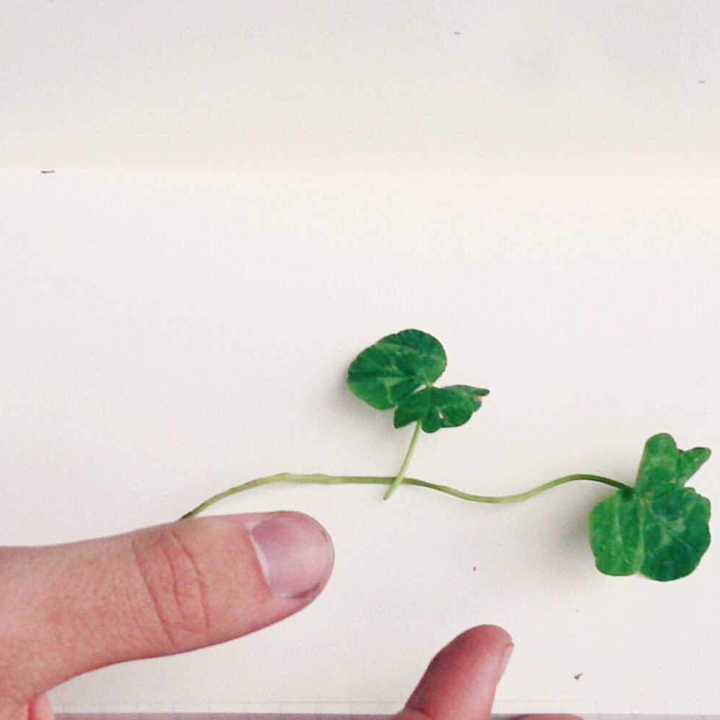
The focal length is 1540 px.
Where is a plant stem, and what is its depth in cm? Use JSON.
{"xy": [397, 482], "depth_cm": 32.8}
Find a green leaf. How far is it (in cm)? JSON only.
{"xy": [654, 517], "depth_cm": 31.7}
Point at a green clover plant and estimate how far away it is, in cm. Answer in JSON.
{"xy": [613, 523], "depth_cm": 31.7}
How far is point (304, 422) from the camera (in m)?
0.338
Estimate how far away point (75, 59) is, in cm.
35.6
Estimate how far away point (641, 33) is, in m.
0.349
